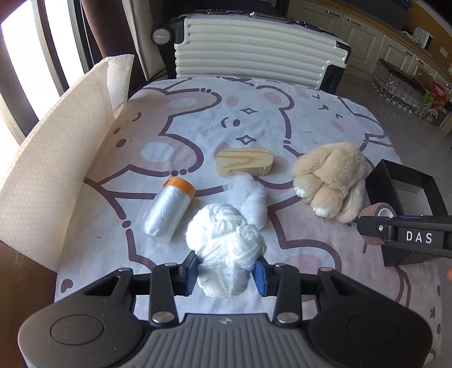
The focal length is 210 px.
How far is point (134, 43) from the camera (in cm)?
37.5
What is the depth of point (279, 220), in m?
0.304
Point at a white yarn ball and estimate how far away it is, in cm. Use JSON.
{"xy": [226, 241], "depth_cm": 13.3}
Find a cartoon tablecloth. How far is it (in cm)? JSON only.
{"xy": [198, 119], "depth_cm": 41.3}
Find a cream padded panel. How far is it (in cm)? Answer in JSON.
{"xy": [54, 170], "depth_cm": 24.2}
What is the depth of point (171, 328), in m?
0.058
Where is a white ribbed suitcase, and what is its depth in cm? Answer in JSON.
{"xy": [254, 48], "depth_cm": 43.1}
